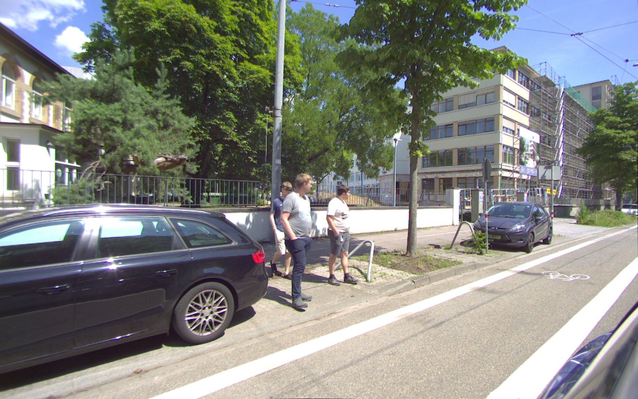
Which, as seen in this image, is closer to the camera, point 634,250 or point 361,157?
point 634,250

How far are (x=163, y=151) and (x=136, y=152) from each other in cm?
228

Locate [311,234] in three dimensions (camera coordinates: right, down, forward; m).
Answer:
(-0.05, 0.58, 5.05)

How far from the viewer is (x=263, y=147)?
21.1 m

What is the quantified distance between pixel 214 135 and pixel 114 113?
11436mm

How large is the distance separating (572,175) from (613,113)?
4382 cm

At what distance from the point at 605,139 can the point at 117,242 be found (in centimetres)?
3917

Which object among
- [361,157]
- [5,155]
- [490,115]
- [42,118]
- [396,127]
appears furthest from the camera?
[490,115]

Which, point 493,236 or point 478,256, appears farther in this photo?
point 493,236

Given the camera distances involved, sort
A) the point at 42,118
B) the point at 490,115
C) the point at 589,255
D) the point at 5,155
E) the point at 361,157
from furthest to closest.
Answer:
the point at 490,115, the point at 361,157, the point at 42,118, the point at 5,155, the point at 589,255

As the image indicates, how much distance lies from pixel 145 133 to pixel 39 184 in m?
6.61

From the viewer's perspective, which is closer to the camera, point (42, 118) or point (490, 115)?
point (42, 118)

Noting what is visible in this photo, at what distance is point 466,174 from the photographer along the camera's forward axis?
47.5 metres

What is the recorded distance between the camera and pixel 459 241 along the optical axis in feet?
36.5

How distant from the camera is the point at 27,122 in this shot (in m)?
15.7

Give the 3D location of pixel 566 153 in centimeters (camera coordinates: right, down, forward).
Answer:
(4222, -690, 5545)

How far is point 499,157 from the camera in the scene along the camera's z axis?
145ft

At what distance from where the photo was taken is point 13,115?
14878 millimetres

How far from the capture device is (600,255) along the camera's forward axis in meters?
8.98

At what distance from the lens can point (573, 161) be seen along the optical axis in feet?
223

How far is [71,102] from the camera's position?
1053cm

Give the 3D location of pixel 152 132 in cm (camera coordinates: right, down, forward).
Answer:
(-608, -227, 1236)

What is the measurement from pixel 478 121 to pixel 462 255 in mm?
44065
